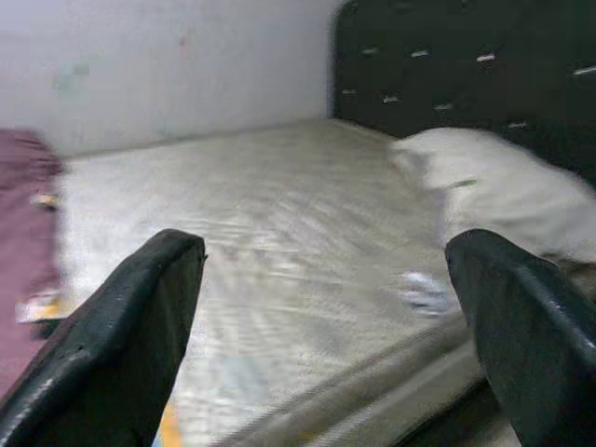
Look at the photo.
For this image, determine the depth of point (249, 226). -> Close to 96.4 centimeters.
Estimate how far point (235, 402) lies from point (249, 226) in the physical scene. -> The distance is about 49.8 centimeters.
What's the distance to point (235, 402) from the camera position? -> The depth is 52.8 centimeters.
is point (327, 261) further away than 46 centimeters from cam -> yes
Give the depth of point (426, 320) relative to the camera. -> It's 66.8 centimeters away.
